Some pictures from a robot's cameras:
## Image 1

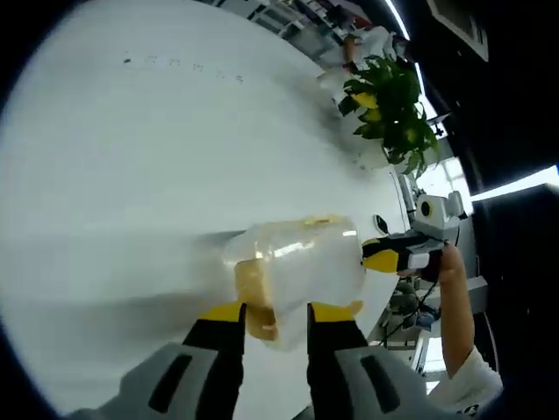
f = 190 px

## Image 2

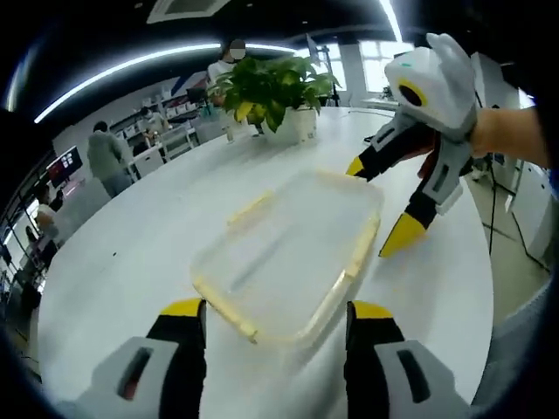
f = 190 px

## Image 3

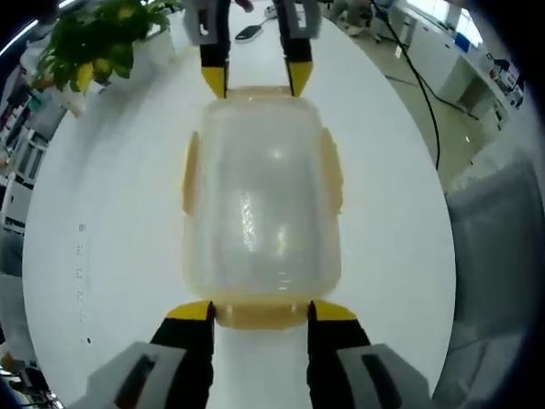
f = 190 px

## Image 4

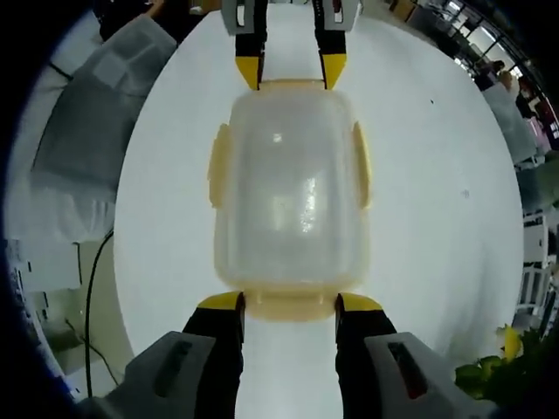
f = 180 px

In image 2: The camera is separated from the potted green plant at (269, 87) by 41.3 cm.
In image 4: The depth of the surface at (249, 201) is 17.4 cm.
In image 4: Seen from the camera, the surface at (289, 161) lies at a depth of 18.1 cm.
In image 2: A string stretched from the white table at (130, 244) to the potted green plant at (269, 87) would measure 51.7 cm.
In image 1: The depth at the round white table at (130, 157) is 13.3 cm.
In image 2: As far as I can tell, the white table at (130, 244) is 29.6 cm from the camera.
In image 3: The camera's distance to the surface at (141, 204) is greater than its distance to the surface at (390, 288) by 4.8 cm.
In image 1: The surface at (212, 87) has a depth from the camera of 22.9 cm.
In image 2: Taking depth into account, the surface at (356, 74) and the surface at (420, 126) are 494.3 cm apart.
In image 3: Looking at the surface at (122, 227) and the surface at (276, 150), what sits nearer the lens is the surface at (276, 150).
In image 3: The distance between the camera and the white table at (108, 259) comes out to 20.0 cm.
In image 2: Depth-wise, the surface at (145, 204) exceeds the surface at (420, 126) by 32.7 cm.
